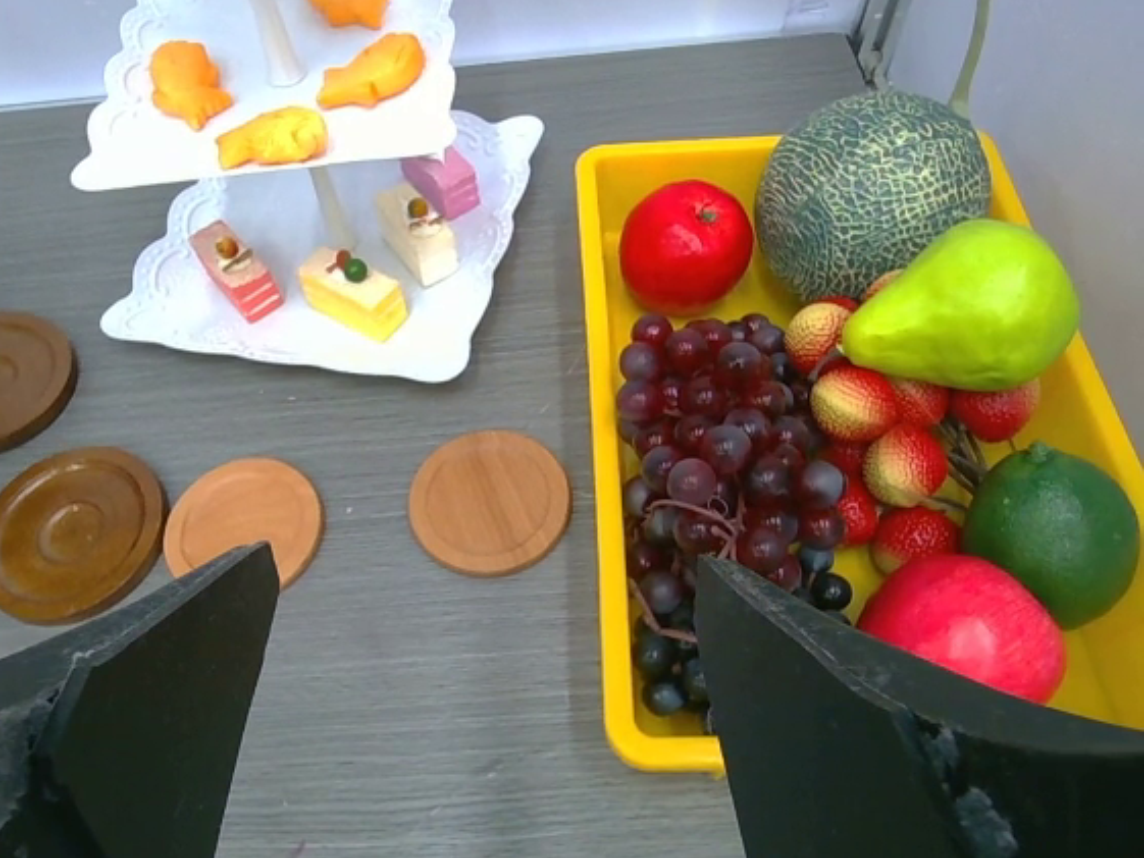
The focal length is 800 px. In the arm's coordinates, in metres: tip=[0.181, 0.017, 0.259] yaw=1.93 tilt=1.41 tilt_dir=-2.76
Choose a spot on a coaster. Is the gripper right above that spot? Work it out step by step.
Coaster: pixel (488, 494)
Going straight down, the gripper lands at: (549, 797)
Offset right in the picture ≈ -0.029 m
Offset up in the picture ≈ 0.157 m
Picture right, in the arm's axes = (cos(yaw), sin(yaw)) = (cos(1.93), sin(1.93)) = (-0.352, 0.936)
Picture up, in the arm's axes = (-sin(yaw), cos(yaw)) = (-0.936, -0.352)
Move = offset right × picture right + offset up × picture up = -0.029 × (-0.352, 0.936) + 0.157 × (-0.936, -0.352) = (-0.137, -0.082) m
Target = tip + move = (0.181, 0.017) + (-0.137, -0.082) = (0.044, -0.065) m
Distance to move = √((-0.137)² + (-0.082)²) = 0.160 m
Lined up (within 0.02 m)? 0.160 ≥ 0.02, so no
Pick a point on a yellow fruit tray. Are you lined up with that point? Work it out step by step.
Yellow fruit tray: pixel (1077, 418)
Going straight down, the gripper lands at: (549, 797)
Offset right in the picture ≈ 0.260 m
Offset up in the picture ≈ 0.159 m
Picture right, in the arm's axes = (cos(yaw), sin(yaw)) = (cos(1.93), sin(1.93)) = (-0.352, 0.936)
Picture up, in the arm's axes = (-sin(yaw), cos(yaw)) = (-0.936, -0.352)
Move = offset right × picture right + offset up × picture up = 0.260 × (-0.352, 0.936) + 0.159 × (-0.936, -0.352) = (-0.240, 0.187) m
Target = tip + move = (0.181, 0.017) + (-0.240, 0.187) = (-0.059, 0.204) m
Distance to move = √((-0.240)² + 0.187²) = 0.304 m
Lined up (within 0.02 m)? 0.304 ≥ 0.02, so no
